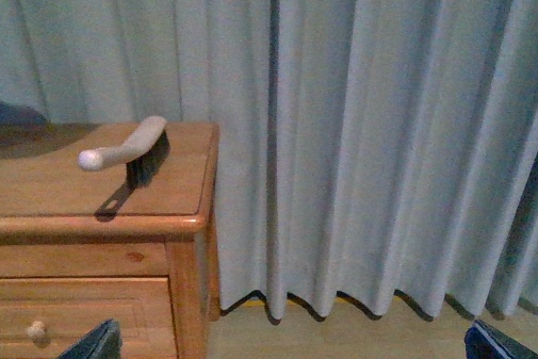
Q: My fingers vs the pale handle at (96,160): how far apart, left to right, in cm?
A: 17.9cm left
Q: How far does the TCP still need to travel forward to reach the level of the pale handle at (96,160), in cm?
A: 35.8cm
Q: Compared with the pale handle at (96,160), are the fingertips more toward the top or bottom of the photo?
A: bottom
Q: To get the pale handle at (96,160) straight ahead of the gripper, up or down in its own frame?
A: down
